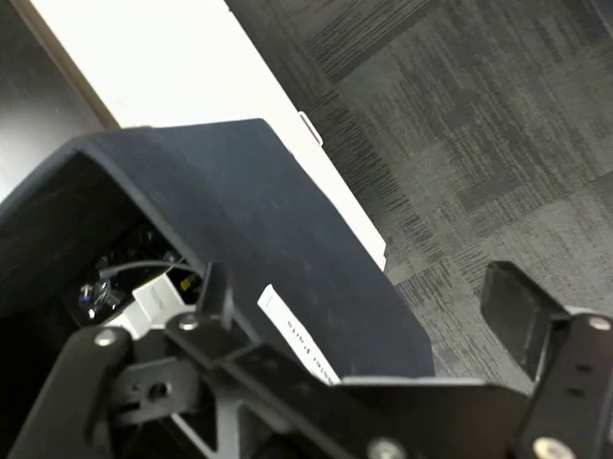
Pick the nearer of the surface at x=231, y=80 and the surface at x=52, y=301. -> The surface at x=52, y=301
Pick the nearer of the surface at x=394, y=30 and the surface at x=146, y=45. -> The surface at x=146, y=45
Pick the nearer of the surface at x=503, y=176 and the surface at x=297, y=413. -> The surface at x=297, y=413
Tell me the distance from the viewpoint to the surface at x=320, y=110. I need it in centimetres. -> 142.9 centimeters
